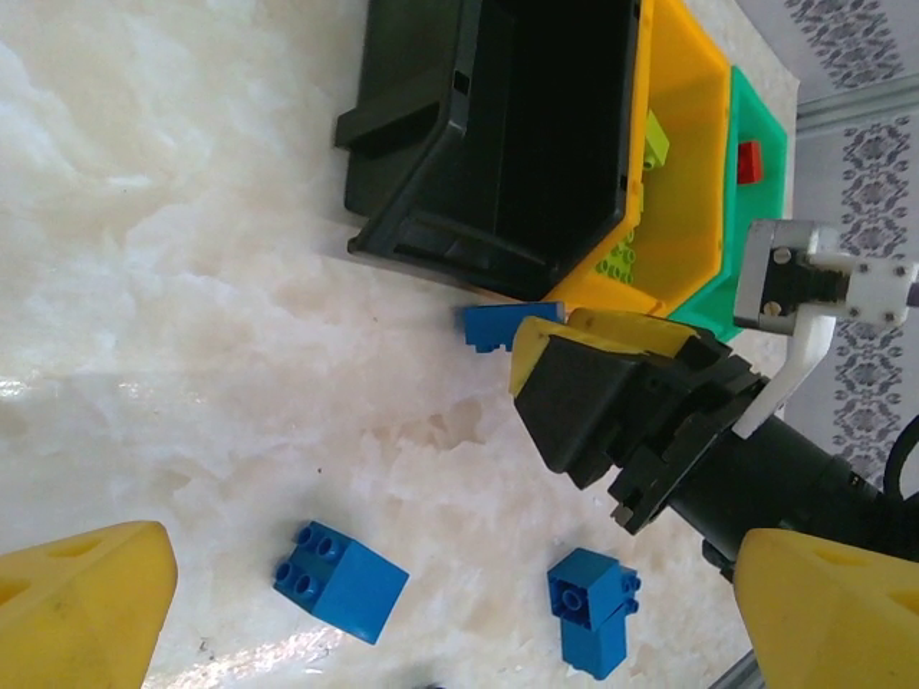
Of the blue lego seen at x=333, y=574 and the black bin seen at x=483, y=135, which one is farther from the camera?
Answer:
black bin
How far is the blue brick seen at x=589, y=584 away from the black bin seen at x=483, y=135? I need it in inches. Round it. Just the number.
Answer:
11
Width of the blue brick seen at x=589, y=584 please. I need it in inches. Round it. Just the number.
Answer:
2
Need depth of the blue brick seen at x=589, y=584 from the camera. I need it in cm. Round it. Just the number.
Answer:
35
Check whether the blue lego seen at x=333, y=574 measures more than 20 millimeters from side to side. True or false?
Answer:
True.
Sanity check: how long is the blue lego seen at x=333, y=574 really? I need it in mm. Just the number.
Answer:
49
